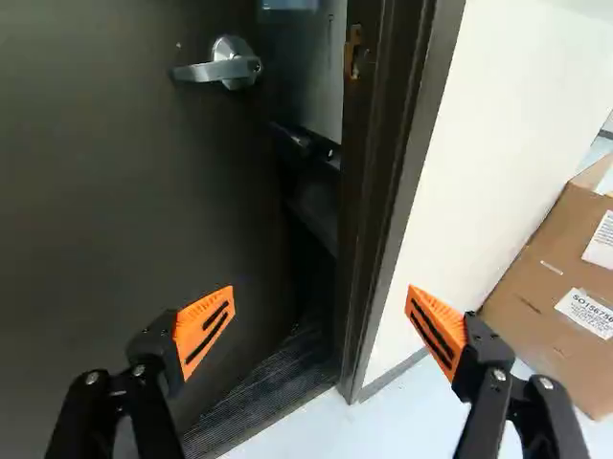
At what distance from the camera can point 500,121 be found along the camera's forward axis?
0.345m

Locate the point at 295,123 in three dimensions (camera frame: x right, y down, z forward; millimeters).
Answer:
(-104, -616, 1212)

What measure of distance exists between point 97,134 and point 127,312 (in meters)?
0.347

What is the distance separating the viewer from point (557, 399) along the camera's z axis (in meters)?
0.090

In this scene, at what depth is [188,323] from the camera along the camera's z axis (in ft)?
0.426

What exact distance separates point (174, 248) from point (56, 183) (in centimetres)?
21.7

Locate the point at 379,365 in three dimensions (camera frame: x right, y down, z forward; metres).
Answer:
(0.220, 0.432, 0.771)

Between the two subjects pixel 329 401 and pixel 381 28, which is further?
pixel 329 401

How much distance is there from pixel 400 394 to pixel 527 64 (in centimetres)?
104.8

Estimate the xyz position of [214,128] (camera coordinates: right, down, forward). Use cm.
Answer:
(-20.2, -22.2, 45.5)

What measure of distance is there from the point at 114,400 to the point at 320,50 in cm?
106.2

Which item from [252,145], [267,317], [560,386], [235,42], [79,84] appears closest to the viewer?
[560,386]

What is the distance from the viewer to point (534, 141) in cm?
43.9

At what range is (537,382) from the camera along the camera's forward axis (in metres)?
0.098

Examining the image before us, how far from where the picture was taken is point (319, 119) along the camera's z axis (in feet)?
3.238

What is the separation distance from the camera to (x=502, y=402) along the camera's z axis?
0.091 meters

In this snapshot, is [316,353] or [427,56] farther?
[316,353]

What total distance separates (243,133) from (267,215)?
0.233 meters

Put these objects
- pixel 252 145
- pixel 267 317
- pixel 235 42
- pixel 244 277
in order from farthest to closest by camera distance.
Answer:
pixel 267 317 → pixel 244 277 → pixel 252 145 → pixel 235 42

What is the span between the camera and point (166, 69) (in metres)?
0.362

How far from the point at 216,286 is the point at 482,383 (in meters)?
0.643

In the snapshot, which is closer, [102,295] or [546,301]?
[102,295]

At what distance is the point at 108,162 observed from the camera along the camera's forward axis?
35.7cm
